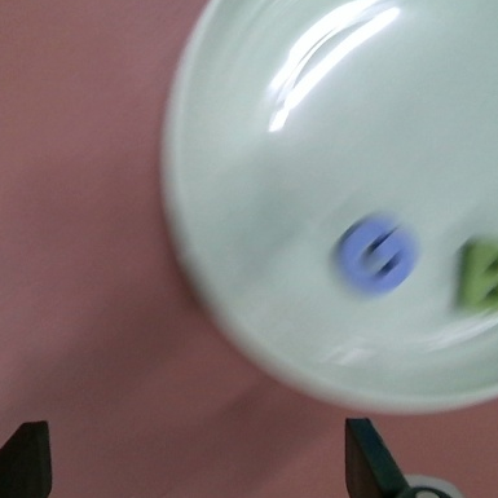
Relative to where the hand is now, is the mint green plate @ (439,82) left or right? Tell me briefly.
The mint green plate @ (439,82) lies to the gripper's right.
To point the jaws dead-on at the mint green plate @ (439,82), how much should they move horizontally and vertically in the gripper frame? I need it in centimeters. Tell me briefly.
Move 9.5 centimeters to the right and 12.1 centimeters up.
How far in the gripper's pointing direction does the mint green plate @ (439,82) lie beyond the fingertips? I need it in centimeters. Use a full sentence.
The axial distance from the jaws to the mint green plate @ (439,82) is 5.0 centimeters.
